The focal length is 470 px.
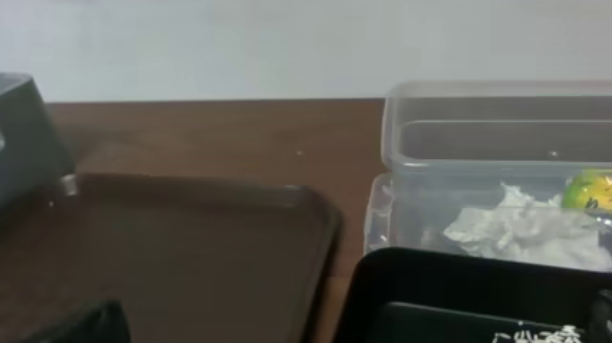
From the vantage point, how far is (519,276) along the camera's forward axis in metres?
0.276

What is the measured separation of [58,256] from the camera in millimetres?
387

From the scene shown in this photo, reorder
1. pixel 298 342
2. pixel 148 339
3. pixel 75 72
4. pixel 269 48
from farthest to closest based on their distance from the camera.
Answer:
pixel 75 72 > pixel 269 48 > pixel 148 339 > pixel 298 342

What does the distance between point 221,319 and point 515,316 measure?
0.620 ft

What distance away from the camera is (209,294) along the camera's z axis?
334mm

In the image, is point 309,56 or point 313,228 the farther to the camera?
point 309,56

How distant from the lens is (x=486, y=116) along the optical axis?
368mm

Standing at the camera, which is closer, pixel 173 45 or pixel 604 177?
pixel 604 177

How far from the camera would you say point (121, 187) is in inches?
18.33

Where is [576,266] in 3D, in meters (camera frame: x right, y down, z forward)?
(0.178, 0.062, 0.291)

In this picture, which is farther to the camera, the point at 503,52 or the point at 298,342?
the point at 503,52

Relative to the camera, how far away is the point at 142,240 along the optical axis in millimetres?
395

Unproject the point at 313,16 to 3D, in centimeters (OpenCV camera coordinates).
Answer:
(1.1, -18.9, 56.6)

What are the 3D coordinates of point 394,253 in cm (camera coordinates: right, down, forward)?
(5.7, 5.2, 29.5)

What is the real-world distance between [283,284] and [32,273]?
0.638ft

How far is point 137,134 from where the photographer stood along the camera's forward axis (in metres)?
0.577

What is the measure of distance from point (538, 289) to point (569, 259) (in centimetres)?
4.0

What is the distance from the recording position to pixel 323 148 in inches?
19.83

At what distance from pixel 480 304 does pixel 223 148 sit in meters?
0.328

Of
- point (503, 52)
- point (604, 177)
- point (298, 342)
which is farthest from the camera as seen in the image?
point (503, 52)

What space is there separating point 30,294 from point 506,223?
1.127 feet

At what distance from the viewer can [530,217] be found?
0.323 m

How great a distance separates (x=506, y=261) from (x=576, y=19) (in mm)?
385
